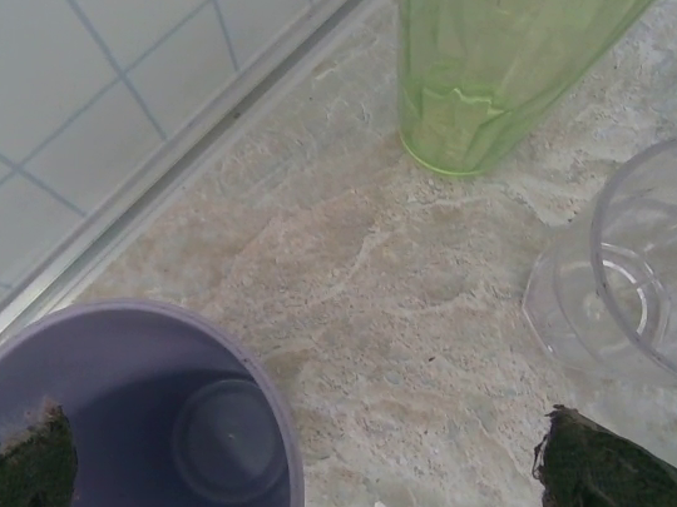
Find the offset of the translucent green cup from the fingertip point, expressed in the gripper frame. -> Looks like 54 millimetres to the right, 68 millimetres up and 85 millimetres forward.
